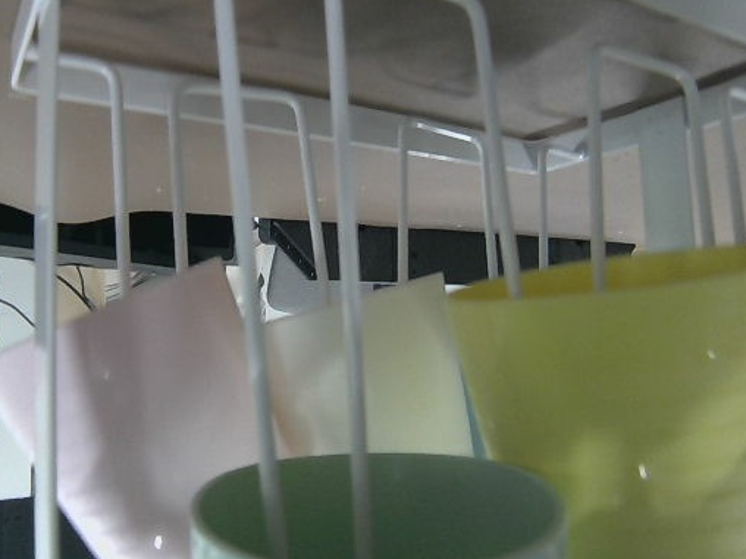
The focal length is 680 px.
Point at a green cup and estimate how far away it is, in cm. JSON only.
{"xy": [470, 531], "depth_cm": 15.1}
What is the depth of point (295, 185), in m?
0.417
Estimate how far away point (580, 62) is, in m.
0.229
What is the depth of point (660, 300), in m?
0.123
